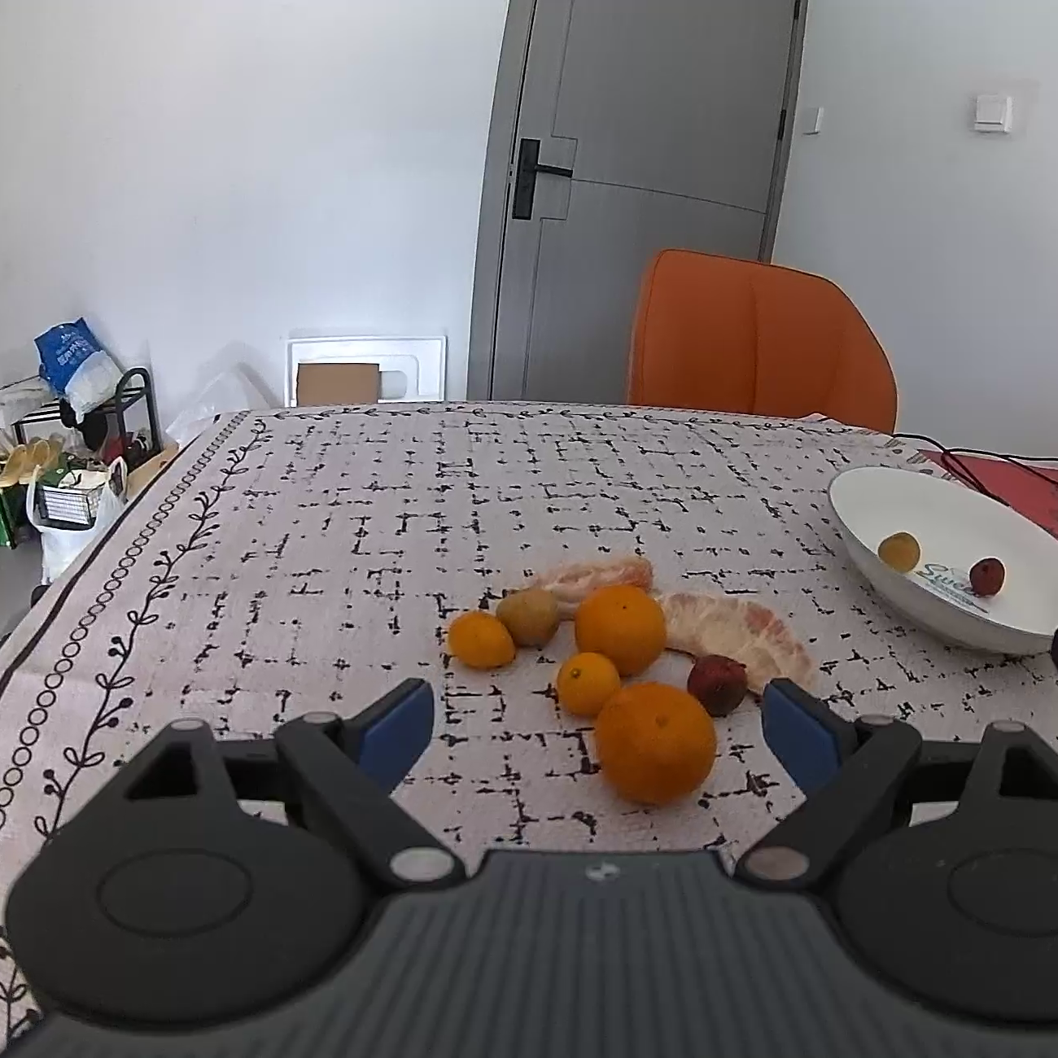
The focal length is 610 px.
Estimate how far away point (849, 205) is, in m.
1.302
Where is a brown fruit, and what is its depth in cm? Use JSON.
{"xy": [718, 681], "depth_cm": 23.3}
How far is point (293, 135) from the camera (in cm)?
119.3
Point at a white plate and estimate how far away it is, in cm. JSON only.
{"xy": [957, 526], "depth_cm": 39.7}
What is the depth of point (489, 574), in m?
0.296
